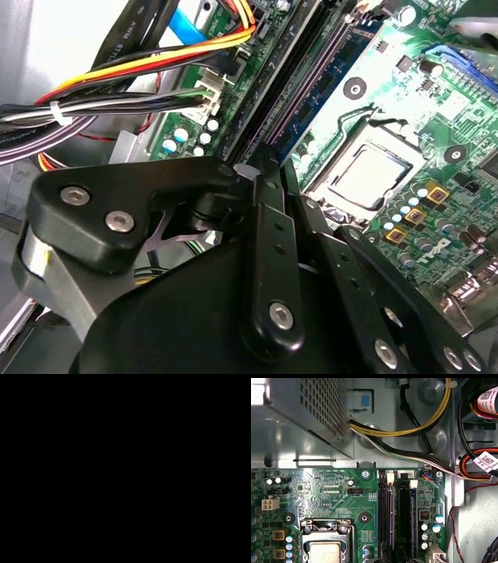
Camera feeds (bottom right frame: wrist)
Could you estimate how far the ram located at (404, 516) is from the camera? 17.1 centimeters
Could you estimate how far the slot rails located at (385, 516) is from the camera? 17.0 centimeters
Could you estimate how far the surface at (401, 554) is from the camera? 12.5 centimeters
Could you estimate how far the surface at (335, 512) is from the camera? 18.4 centimeters
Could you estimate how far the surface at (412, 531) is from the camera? 16.7 centimeters
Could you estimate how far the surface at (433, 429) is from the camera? 19.4 centimeters
